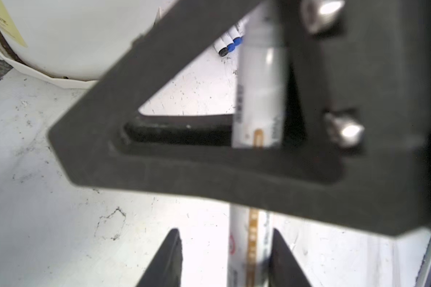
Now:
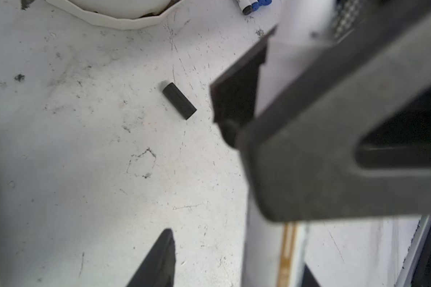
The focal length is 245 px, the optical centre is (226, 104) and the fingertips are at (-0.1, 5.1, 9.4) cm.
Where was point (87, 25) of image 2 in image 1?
[59, 89]
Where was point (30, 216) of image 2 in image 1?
out of view
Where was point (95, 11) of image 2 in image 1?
[63, 77]
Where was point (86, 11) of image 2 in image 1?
[53, 78]
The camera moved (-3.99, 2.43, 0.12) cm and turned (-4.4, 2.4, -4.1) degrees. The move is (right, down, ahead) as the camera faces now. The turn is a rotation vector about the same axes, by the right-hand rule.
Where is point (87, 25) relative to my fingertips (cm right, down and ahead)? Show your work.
Match in image 1: (59, 89)
Lens distortion: small
Corrected for the turn = (59, 89) rotated by (4.4, -2.4, 4.1) degrees = (44, 56)
Shift in x = 44 - 87 = -43 px
Pixels from centre = 44 - 226 = -182 px
Depth = (focal length · move right - pixels from centre · move ahead) / shift = (245 · (-3.99) - (-182) · 0.12) / (-43) = (-977.55 - (-21.84)) / (-43) = -955.71 / (-43) = 22.2 cm
Right of the camera ≈ -12.5 cm
Down from the camera ≈ -6.7 cm
Offset = (right, down, depth) - fingertips = (-12.5, -6.7, 22.2) - (-0.1, 5.1, 9.4) = (-12.4, -11.8, 12.8) cm
Is that point where the fingertips would close? no
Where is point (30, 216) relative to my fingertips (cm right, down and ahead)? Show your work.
Match in image 1: out of view, so can't triangulate
Estimated depth ≈ 16.0 cm
Right of the camera ≈ -12.8 cm
Down from the camera ≈ 6.8 cm
Offset = (right, down, depth) - fingertips = (-12.8, 6.8, 16.0) - (-0.1, 5.1, 9.4) = (-12.7, 1.7, 6.6) cm
Is that point where the fingertips would close? no
